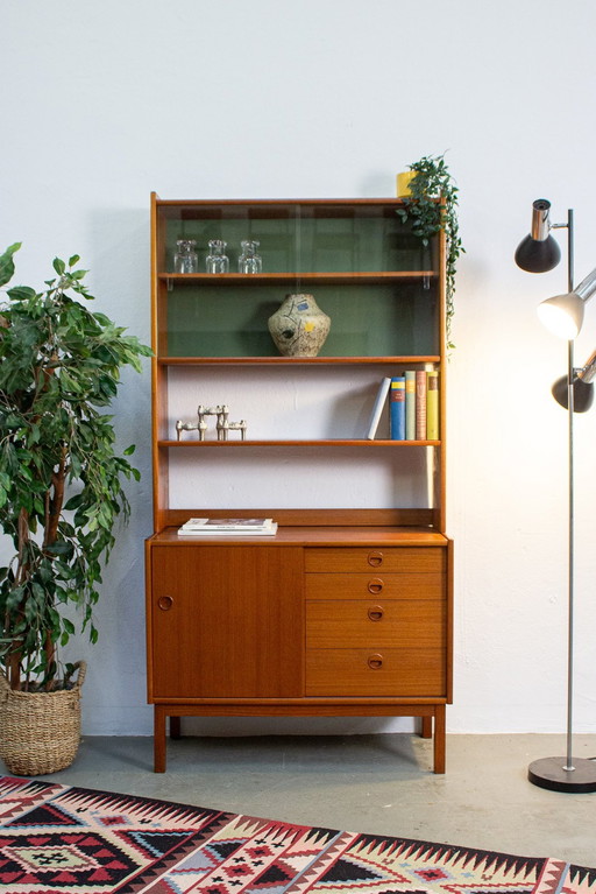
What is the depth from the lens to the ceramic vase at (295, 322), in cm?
350.0
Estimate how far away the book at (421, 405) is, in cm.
346.1
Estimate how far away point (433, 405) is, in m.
3.46
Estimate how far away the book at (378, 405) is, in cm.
350.8
